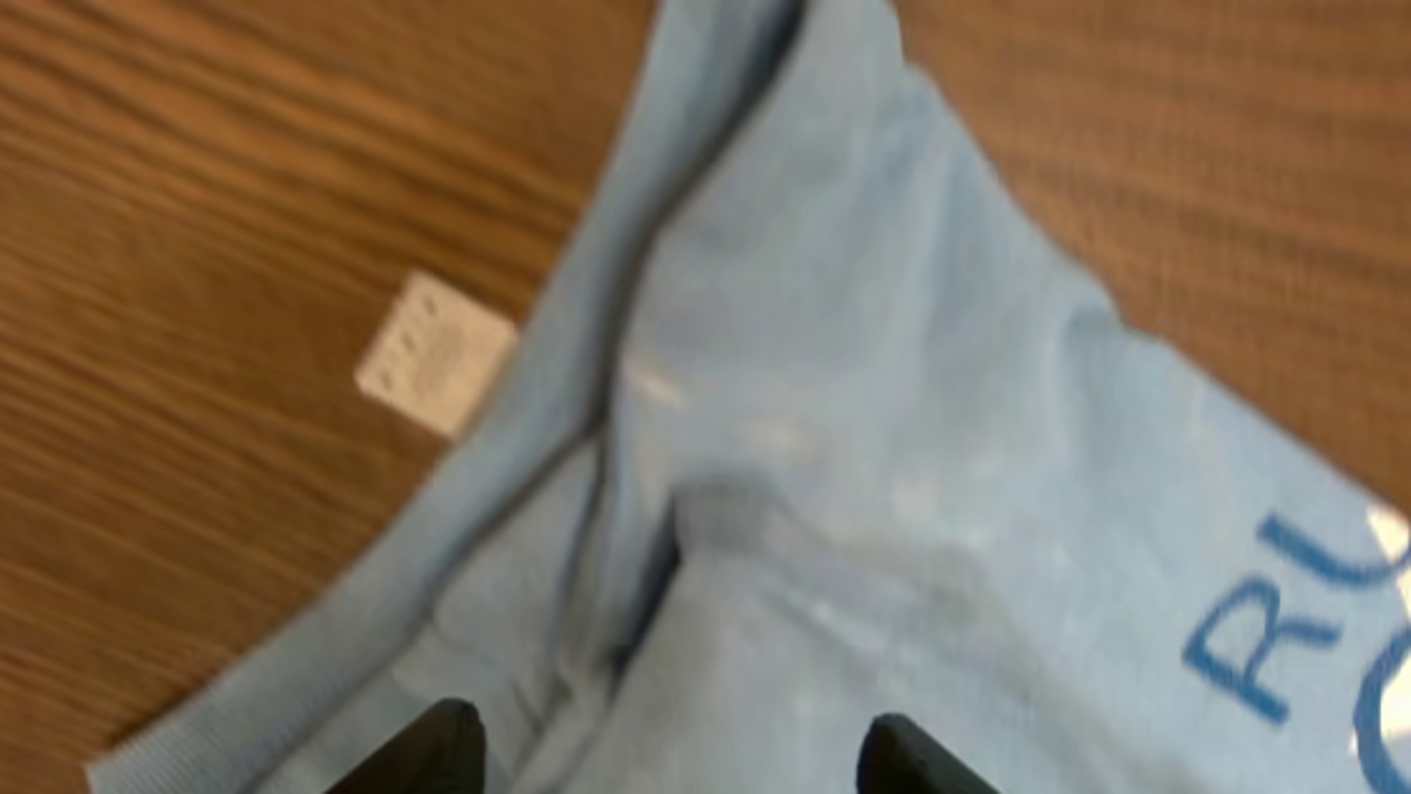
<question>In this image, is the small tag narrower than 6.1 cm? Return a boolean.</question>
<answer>True</answer>
